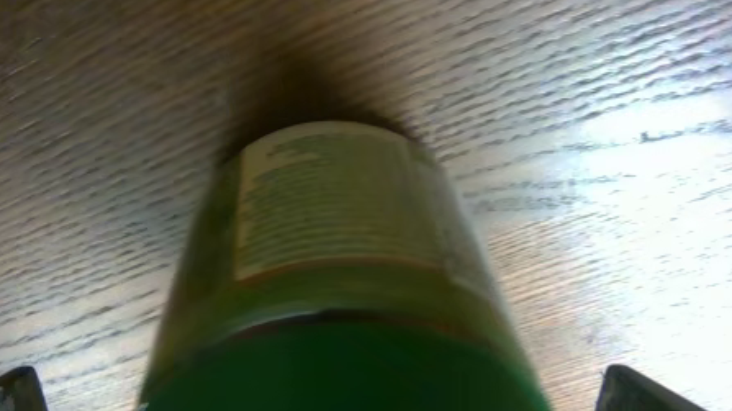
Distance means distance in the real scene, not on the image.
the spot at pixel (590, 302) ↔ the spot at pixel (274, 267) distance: 4.6 inches
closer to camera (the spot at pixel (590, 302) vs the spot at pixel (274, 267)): the spot at pixel (274, 267)
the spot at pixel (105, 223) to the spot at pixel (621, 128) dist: 5.0 inches
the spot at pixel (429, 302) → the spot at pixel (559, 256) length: 3.4 inches
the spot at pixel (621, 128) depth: 5.0 inches
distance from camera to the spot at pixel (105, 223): 5.2 inches
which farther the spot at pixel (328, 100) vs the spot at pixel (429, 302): the spot at pixel (328, 100)
